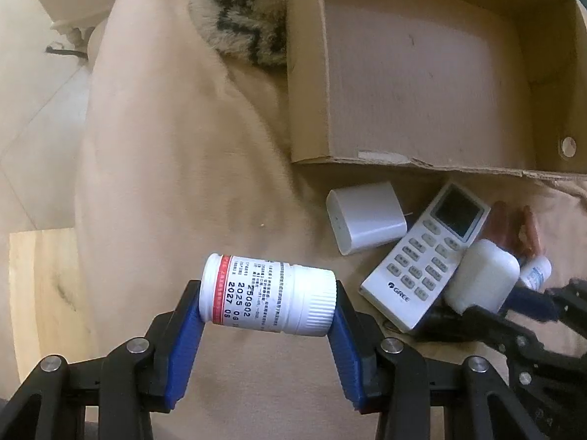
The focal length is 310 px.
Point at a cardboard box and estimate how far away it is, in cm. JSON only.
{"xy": [436, 48], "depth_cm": 21.6}
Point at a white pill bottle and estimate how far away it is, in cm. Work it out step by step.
Pixel: (244, 293)
Endpoints: (200, 286), (335, 305)
Span in pixels = sqrt((335 - 200)^2 + (305 - 286)^2) = 136 px
Physical span ≈ 4.9 cm
Distance from the camera = focal length * physical span / span in pixels = 310 * 4.9 / 136 = 11.2 cm
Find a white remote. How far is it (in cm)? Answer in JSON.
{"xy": [403, 286], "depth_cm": 17.2}
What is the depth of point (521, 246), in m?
0.202
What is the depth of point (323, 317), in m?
0.103
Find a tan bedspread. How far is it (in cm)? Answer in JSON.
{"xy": [189, 173], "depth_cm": 20.9}
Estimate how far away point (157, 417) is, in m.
0.167
